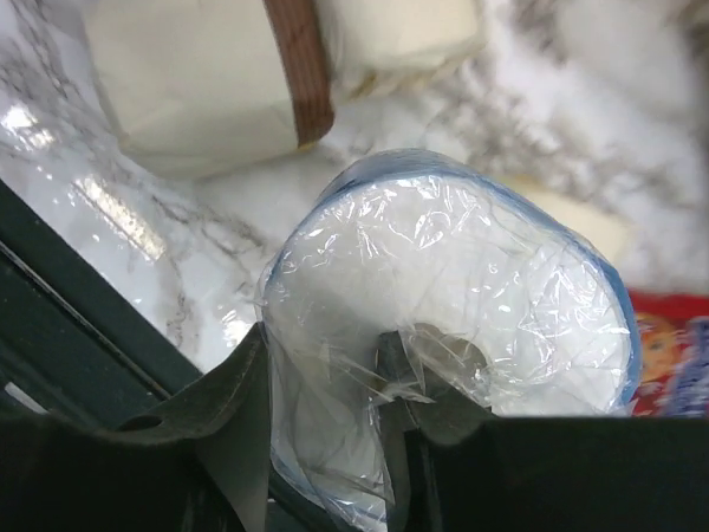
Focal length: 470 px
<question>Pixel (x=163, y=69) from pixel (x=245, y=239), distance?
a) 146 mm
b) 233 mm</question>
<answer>a</answer>
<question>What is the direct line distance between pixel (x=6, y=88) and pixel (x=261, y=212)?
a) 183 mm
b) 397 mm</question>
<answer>a</answer>
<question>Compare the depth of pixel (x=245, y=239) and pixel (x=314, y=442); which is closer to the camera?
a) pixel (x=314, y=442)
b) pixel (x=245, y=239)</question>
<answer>a</answer>
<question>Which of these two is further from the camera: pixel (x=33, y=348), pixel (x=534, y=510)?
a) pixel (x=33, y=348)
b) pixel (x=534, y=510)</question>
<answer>a</answer>
